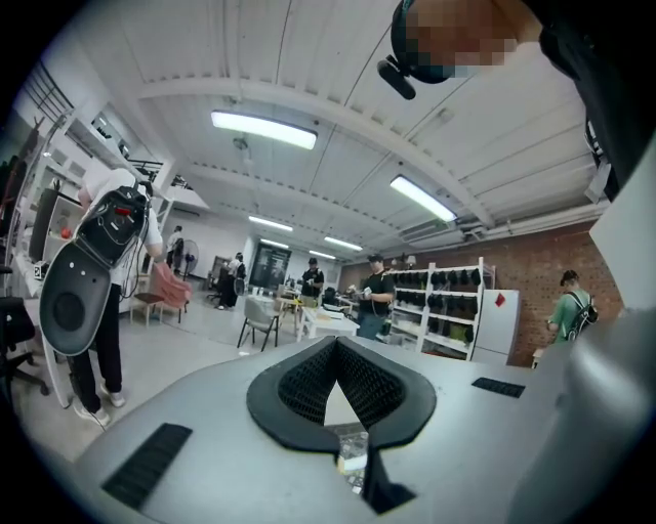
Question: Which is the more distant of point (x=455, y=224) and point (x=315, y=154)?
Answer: point (x=455, y=224)

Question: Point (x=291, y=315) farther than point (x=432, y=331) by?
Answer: 196 cm

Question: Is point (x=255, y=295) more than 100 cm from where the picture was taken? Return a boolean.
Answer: true

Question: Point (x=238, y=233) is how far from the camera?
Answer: 431 cm

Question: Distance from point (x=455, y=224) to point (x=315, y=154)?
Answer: 269 cm

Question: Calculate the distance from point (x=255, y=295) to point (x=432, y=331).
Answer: 309 cm

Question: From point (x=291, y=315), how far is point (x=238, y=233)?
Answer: 296 cm

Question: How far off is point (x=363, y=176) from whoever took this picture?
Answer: 210 cm

